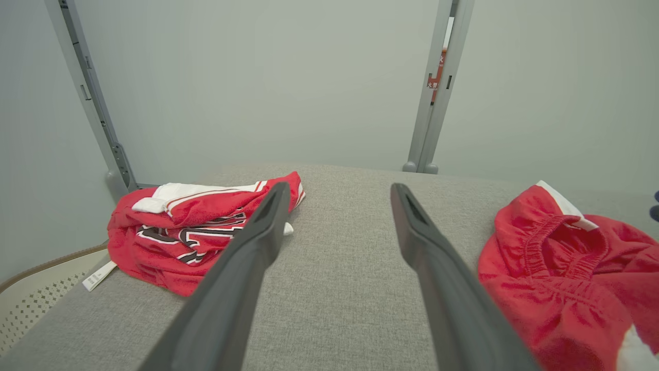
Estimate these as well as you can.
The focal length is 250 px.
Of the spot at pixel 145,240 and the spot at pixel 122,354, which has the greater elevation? the spot at pixel 145,240
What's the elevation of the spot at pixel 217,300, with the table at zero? ~15.1 cm
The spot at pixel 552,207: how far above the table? ~3.5 cm
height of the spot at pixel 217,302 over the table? ~15.1 cm
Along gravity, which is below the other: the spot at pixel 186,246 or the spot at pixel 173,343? the spot at pixel 186,246
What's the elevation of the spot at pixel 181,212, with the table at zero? ~5.7 cm
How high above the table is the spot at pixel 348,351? ~0.0 cm
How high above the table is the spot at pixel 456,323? ~15.0 cm
